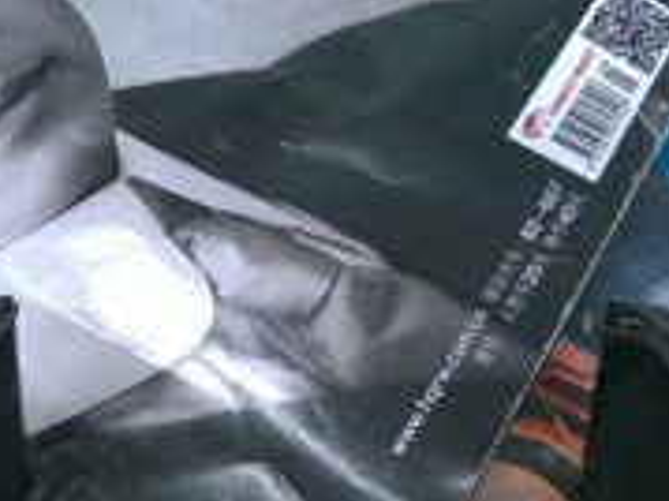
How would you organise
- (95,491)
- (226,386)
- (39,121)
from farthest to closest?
(39,121)
(226,386)
(95,491)

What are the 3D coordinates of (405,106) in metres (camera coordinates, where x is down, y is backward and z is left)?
(-0.022, -0.127, -0.010)

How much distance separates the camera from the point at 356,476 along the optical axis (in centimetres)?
9.7

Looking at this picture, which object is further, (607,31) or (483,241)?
(607,31)

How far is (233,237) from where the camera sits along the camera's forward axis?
0.375ft

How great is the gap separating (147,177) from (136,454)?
0.05 meters

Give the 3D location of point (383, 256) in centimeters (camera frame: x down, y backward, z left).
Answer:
(0.1, -11.2, -0.6)

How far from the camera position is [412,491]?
9.6cm

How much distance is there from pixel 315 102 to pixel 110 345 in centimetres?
5.0

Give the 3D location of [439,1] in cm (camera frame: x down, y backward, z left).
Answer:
(-4.1, -13.8, -1.7)

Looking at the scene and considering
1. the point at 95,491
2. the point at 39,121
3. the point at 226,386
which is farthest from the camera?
the point at 39,121

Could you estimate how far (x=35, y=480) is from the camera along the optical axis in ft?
0.28

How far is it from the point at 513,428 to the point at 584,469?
0.01 m

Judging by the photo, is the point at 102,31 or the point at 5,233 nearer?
the point at 5,233

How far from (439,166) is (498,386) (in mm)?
34

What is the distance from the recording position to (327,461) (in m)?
0.10

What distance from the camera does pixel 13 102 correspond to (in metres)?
0.13

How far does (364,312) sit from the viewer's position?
0.11 m

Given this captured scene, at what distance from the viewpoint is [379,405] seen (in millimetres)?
102

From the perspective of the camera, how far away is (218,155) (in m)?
0.12

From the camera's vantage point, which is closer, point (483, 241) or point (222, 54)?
point (483, 241)

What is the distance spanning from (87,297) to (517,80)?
72 millimetres
